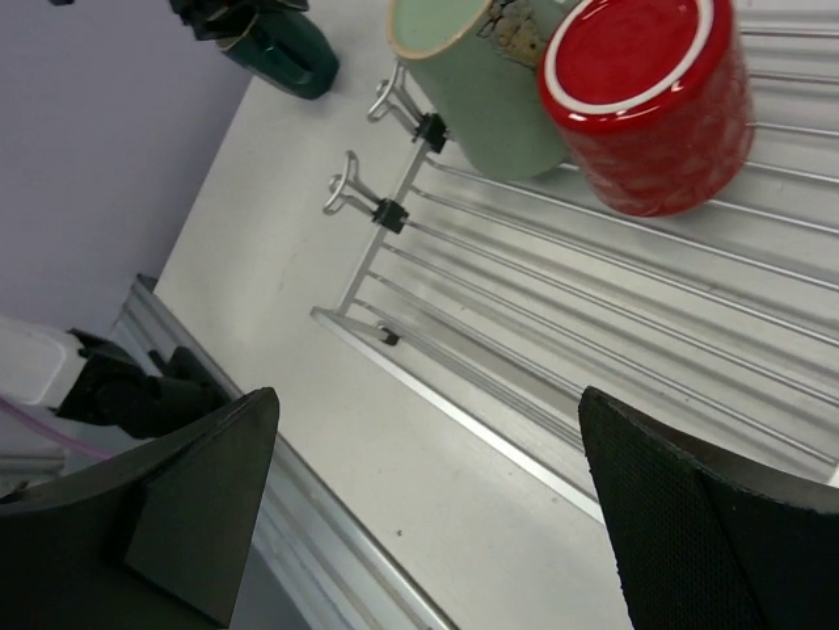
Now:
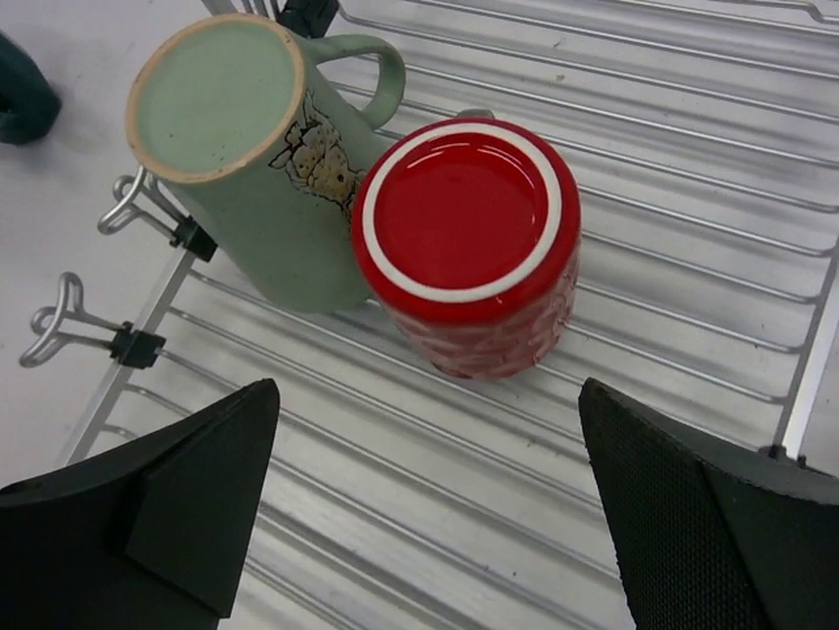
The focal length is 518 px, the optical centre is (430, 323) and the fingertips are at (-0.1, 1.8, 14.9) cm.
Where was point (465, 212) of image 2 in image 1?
[630, 40]
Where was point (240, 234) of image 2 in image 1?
[459, 102]
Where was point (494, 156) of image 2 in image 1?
out of view
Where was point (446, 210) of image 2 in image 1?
[613, 43]
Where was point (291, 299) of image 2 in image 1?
[502, 168]
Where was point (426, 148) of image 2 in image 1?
[600, 0]
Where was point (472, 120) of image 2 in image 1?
out of view
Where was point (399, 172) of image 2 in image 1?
[577, 22]
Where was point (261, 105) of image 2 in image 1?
out of view
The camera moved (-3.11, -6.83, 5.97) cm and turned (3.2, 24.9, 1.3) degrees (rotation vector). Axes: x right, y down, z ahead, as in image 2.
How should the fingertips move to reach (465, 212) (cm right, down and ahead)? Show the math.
Match in image 1: (630, 40)
Lens distortion: small
Without the rotation = (630, 40) rotated by (-3.2, -24.9, -1.3) degrees = (388, 91)
Shift in y = 91 - 212 = -121 px
Pixels from centre = 91 - 323 = -232 px
Depth = (focal length * move down - pixels from centre * move ahead) / shift = (518 * (-6.83) - (-232) * 5.97) / (-121) = (-3537.94 - (-1385.04)) / (-121) = -2152.9 / (-121) = 17.8 cm
Right of the camera = (x - centre x) * depth / focal length = (465 - 430) * 17.8 / 518 = 1.2 cm
Down from the camera = (y - centre y) * depth / focal length = (212 - 323) * 17.8 / 518 = -3.8 cm
From the fingertips = (right, down, depth) - fingertips = (1.2, -3.8, 17.8) - (-0.1, 1.8, 14.9) = (1.3, -5.6, 2.9) cm
Between the fingers? no
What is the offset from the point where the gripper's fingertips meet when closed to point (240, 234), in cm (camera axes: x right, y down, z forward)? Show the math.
Match in image 1: (459, 102)
Lens distortion: small
Without the rotation = (459, 102) rotated by (-3.2, -24.9, -1.3) degrees = (221, 123)
Shift in y = 123 - 234 = -111 px
Pixels from centre = 123 - 323 = -200 px
Depth = (focal length * move down - pixels from centre * move ahead) / shift = (518 * (-6.83) - (-200) * 5.97) / (-111) = (-3537.94 - (-1194)) / (-111) = -2343.94 / (-111) = 21.1 cm
Right of the camera = (x - centre x) * depth / focal length = (240 - 430) * 21.1 / 518 = -7.7 cm
Down from the camera = (y - centre y) * depth / focal length = (234 - 323) * 21.1 / 518 = -3.6 cm
From the fingertips = (right, down, depth) - fingertips = (-7.7, -3.6, 21.1) - (-0.1, 1.8, 14.9) = (-7.6, -5.4, 6.2) cm
Between the fingers? no
